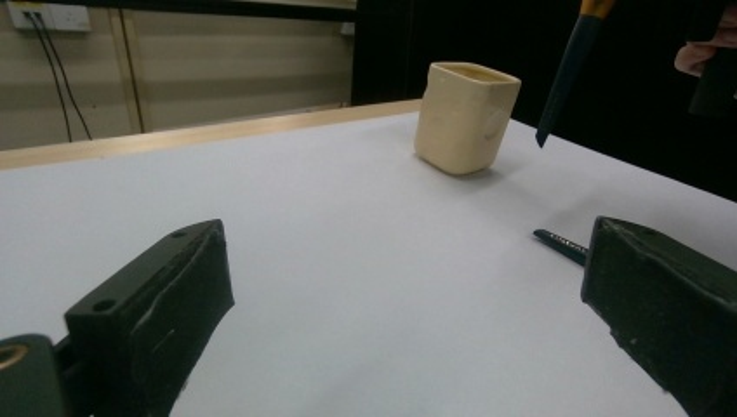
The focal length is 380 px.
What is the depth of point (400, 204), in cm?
36.2
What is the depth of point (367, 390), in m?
0.197
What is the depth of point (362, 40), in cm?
138.5
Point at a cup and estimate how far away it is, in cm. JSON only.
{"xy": [470, 99], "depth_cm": 38.1}
